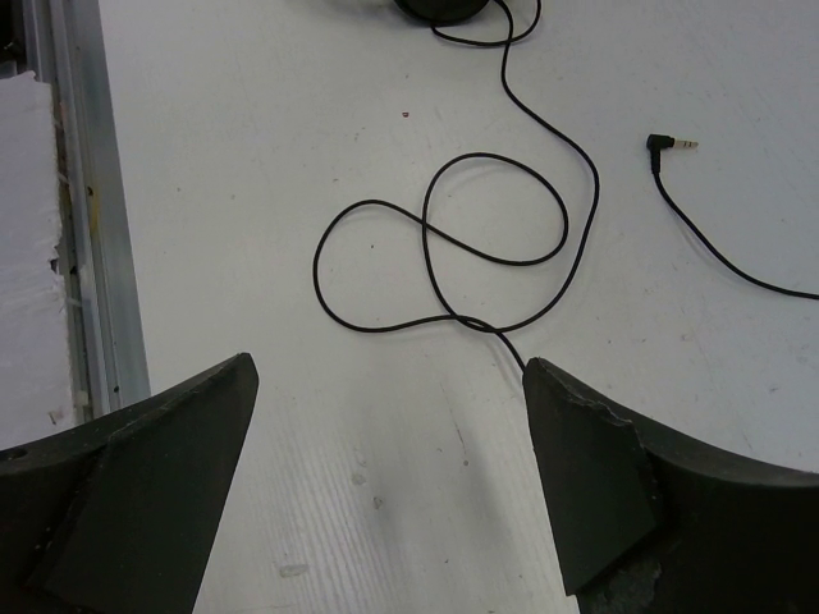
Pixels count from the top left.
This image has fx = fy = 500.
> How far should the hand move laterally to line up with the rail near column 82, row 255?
With respect to the gripper tips, the lateral displacement of the rail near column 82, row 255 is 20.2 centimeters left.
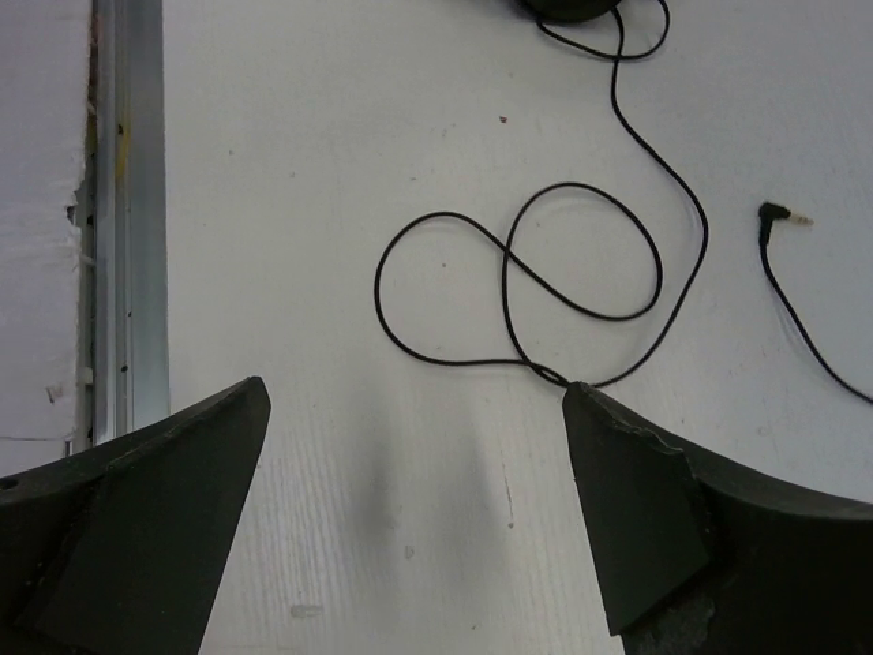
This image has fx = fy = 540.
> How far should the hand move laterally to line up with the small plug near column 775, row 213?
With respect to the gripper tips, the lateral displacement of the small plug near column 775, row 213 is 18.9 centimeters right.
